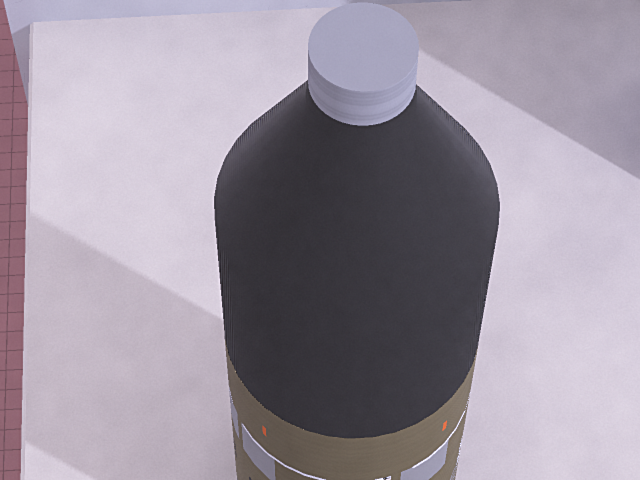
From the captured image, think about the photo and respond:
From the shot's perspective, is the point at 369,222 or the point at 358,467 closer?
the point at 369,222

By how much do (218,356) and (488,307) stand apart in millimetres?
122

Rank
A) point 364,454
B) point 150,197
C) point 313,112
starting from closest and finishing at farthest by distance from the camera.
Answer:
point 313,112
point 364,454
point 150,197

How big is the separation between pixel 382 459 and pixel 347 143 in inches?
6.09

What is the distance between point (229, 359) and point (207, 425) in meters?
0.162

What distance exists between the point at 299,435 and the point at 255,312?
2.79 inches

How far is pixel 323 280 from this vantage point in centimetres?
52.2

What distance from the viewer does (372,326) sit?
52.9cm

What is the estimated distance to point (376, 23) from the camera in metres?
0.488

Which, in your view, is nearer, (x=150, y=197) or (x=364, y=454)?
(x=364, y=454)

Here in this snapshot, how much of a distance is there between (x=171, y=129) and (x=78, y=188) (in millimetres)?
53

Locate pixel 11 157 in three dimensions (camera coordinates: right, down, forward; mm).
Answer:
(-327, -87, 1900)

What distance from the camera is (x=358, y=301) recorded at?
52.4 centimetres

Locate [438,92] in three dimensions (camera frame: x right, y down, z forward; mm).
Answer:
(57, -71, 858)

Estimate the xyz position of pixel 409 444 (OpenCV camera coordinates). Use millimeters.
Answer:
(30, 70, 610)

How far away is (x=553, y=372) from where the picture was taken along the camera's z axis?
78.1 cm

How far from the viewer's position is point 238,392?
2.029ft

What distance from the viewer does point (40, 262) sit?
80.9cm

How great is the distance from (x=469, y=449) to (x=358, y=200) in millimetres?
280

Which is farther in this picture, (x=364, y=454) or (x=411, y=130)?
(x=364, y=454)

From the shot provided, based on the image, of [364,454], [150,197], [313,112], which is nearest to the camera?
[313,112]

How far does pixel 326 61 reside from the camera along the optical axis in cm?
48.1

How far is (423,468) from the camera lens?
637 mm
